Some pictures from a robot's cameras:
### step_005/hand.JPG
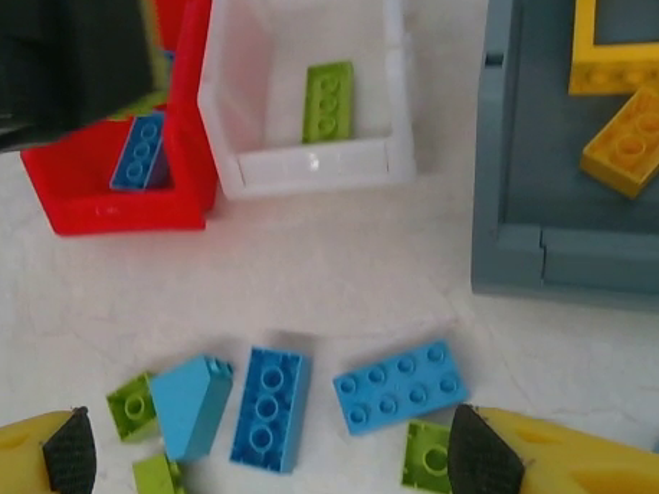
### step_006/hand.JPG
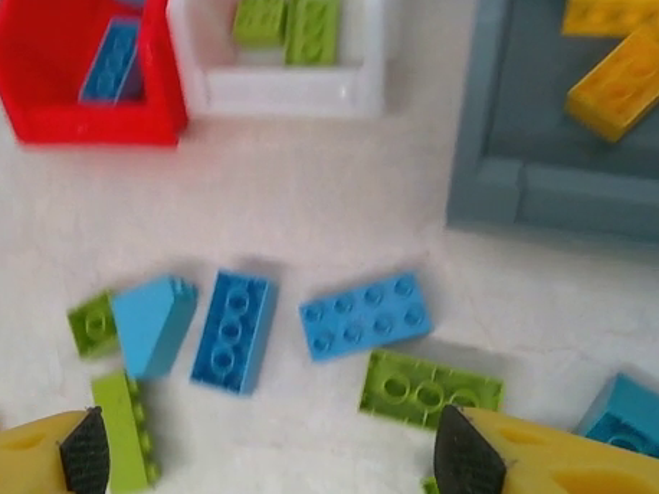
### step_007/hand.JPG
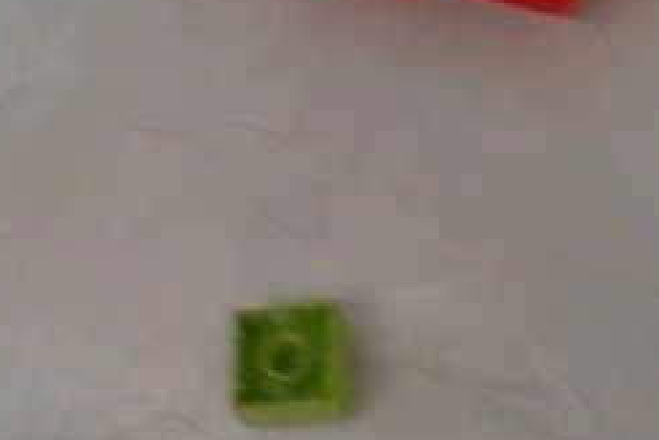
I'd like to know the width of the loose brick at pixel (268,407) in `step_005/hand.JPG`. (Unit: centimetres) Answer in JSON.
{"answer_cm": 3.5}
